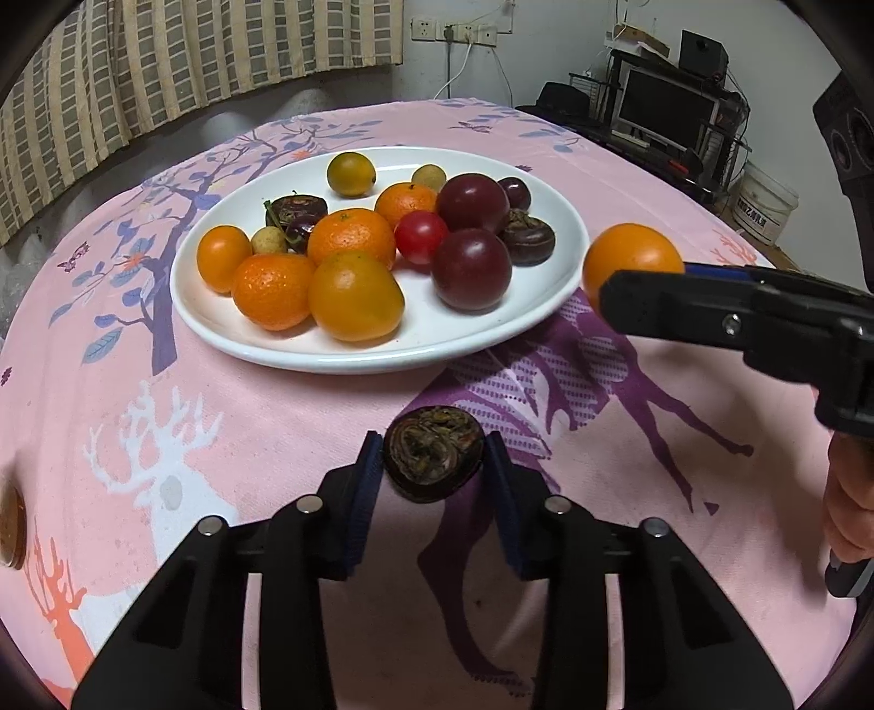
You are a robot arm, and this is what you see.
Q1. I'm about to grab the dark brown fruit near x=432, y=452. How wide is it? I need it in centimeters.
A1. 3.6 centimeters

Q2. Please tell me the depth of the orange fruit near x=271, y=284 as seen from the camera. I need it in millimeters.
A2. 128 millimeters

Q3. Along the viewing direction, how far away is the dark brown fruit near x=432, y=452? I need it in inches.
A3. 4.2 inches

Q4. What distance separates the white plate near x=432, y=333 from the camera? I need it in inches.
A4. 6.0 inches

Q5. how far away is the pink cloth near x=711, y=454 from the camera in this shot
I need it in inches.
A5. 4.7 inches

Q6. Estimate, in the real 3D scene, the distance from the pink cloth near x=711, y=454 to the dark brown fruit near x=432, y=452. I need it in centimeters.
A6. 14.0 centimeters

